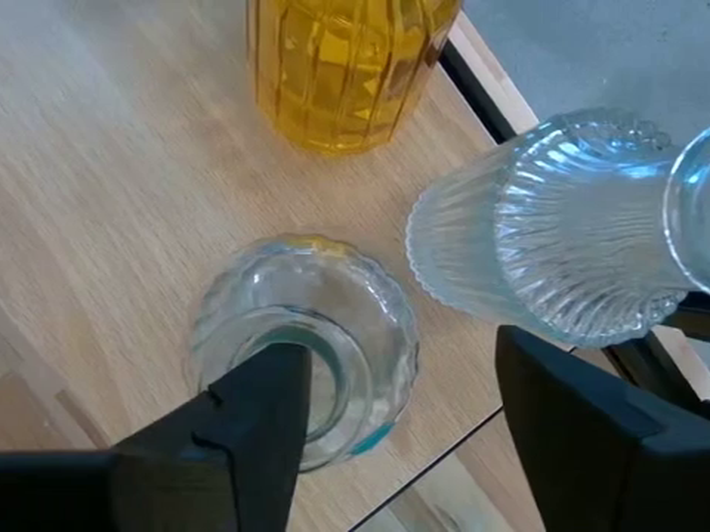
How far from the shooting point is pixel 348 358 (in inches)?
4.46

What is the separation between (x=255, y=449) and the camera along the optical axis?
0.220ft

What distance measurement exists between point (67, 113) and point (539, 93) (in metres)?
1.176

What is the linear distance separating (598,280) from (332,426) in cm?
6.8

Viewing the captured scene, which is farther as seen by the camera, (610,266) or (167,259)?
(167,259)

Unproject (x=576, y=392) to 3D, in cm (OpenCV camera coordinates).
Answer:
(3.3, 1.9, 7.2)

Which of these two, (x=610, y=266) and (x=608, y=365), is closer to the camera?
(x=610, y=266)

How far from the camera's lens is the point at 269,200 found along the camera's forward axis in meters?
0.189

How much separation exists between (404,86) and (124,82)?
0.113 m

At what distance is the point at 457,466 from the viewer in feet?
0.804

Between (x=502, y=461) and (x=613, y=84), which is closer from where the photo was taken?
(x=502, y=461)

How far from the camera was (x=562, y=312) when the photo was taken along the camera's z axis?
0.107 metres

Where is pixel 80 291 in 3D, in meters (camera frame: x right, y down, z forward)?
(-0.105, 0.010, 0.183)

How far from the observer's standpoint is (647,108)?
117.7cm

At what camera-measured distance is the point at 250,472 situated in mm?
66

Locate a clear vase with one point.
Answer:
(305,340)

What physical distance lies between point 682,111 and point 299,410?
4.705 feet

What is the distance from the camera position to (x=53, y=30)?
180 millimetres
